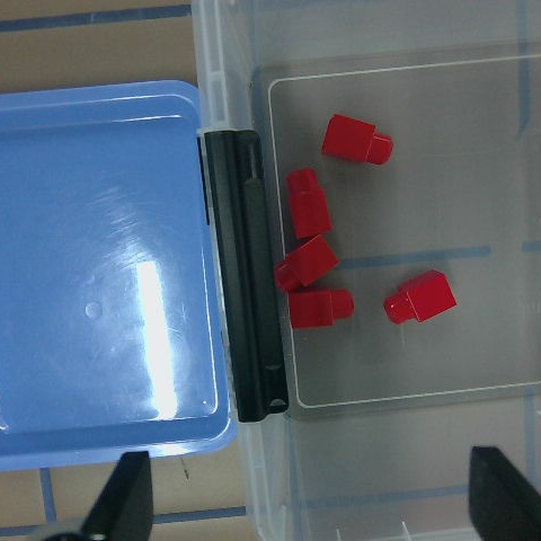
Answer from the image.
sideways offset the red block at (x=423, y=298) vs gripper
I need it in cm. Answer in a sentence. To line the gripper up with the red block at (x=423, y=298), it needs to move 12.3 centimeters to the right.
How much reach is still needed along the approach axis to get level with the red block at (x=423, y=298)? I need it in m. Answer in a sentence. Counting only the direction the gripper points, the red block at (x=423, y=298) is ahead of the jaw tips by 0.303 meters.
